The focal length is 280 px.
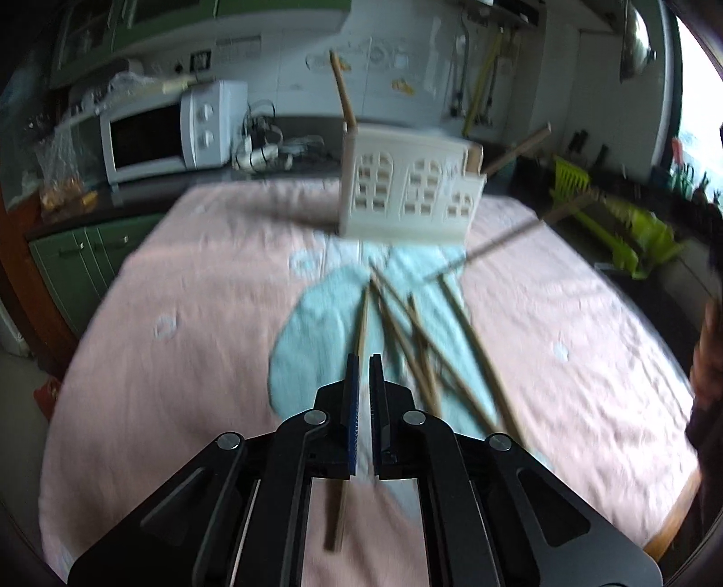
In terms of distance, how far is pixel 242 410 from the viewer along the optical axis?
169mm

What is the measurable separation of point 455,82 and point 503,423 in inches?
47.12

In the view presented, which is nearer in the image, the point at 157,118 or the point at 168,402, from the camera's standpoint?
the point at 168,402

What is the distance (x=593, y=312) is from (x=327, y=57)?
1.10 meters

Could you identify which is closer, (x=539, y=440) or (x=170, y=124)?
(x=539, y=440)

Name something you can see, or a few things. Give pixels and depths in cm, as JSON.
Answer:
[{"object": "single wooden chopstick", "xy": [362, 323], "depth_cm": 24.6}, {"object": "pink towel", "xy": [181, 289], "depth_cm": 25.0}]

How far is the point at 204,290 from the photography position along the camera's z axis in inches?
10.00

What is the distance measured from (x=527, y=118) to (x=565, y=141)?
230 mm

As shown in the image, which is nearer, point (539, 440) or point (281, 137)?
point (539, 440)

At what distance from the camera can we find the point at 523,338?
0.843ft

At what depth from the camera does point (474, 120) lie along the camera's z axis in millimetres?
967

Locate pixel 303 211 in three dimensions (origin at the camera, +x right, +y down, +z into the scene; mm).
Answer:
(-95, -127, 419)

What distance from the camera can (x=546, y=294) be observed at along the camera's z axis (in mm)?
325

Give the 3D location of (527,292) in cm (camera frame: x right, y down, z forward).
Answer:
(21.4, 0.1, 32.2)

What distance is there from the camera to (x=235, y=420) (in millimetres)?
162

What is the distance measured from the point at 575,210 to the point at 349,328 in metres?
0.82

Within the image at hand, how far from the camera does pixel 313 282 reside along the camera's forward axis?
285mm

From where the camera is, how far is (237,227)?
35.9 cm
